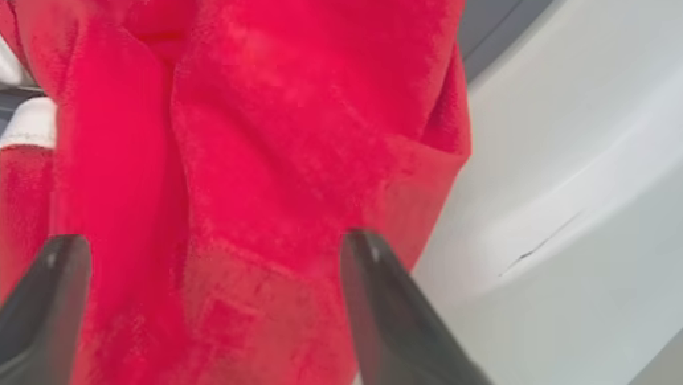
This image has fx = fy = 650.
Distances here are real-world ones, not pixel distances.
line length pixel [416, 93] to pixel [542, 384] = 0.223 m
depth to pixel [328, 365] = 0.180 m
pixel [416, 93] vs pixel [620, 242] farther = Pixel [620, 242]
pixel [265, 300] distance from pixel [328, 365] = 0.028 m
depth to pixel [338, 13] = 0.177 m
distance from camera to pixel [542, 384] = 0.346 m
